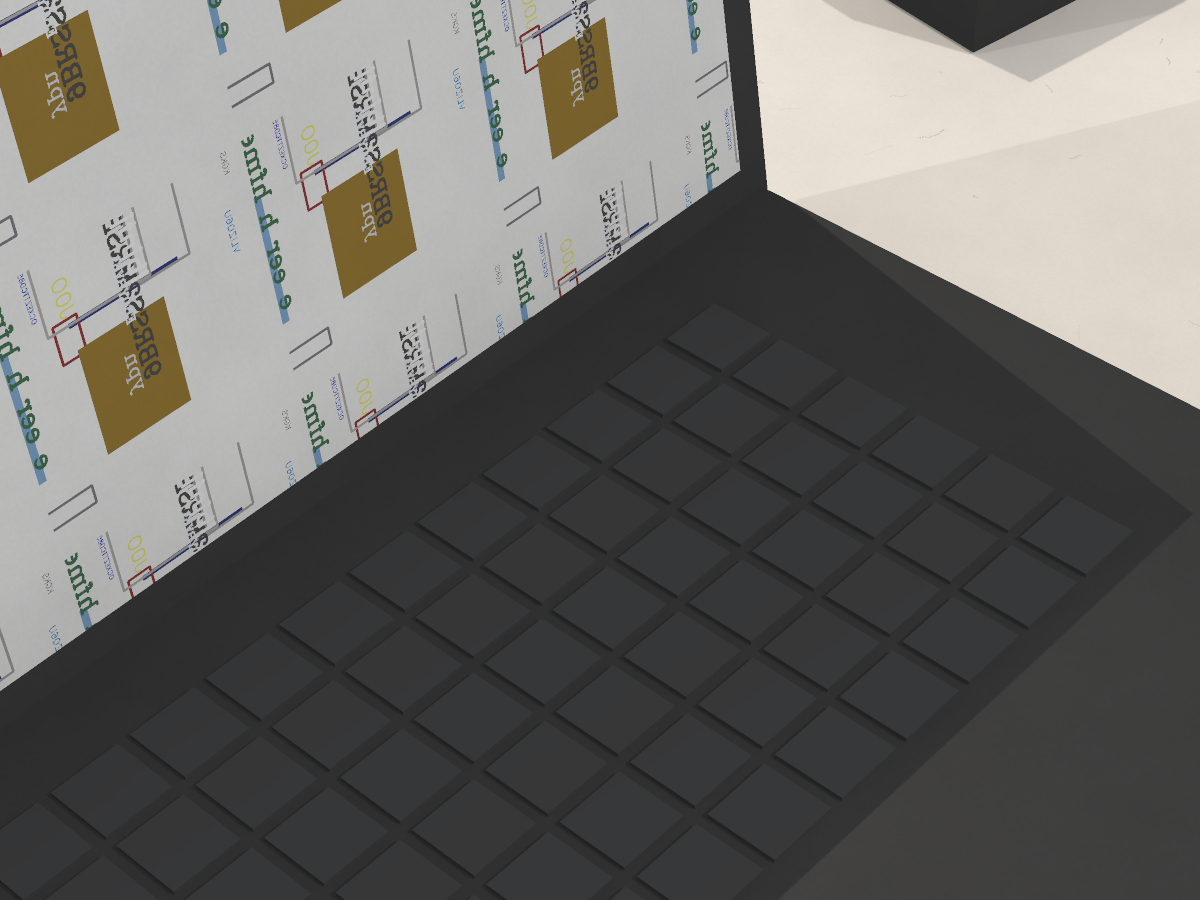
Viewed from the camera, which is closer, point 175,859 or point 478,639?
point 175,859

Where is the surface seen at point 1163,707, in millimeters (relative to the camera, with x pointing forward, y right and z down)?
(509, 106, 48)

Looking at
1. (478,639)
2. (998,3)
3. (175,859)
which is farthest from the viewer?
(998,3)

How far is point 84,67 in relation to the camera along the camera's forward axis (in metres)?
0.473

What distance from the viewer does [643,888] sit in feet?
1.582

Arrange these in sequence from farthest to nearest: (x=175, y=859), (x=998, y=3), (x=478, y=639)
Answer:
(x=998, y=3) → (x=478, y=639) → (x=175, y=859)

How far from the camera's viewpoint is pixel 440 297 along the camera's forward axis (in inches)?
22.19

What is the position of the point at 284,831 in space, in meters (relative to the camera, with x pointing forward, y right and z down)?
(0.494, -0.057, 0.069)

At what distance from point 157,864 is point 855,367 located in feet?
0.621

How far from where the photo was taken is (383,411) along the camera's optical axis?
0.563 metres

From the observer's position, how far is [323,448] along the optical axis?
55.4 centimetres

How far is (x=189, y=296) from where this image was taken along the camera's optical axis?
1.677ft

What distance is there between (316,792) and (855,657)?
0.106 meters

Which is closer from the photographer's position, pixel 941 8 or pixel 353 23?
pixel 353 23

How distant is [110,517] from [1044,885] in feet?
0.614

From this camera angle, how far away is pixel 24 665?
1.687ft

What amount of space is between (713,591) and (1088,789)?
0.278 ft

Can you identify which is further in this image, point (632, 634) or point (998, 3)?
point (998, 3)

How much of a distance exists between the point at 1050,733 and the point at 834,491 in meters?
0.075

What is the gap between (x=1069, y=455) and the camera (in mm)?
561

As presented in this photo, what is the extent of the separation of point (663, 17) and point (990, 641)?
6.17 inches

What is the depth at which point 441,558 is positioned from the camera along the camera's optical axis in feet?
1.786

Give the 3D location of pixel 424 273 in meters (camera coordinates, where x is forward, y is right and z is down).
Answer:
(0.557, -0.036, -0.036)
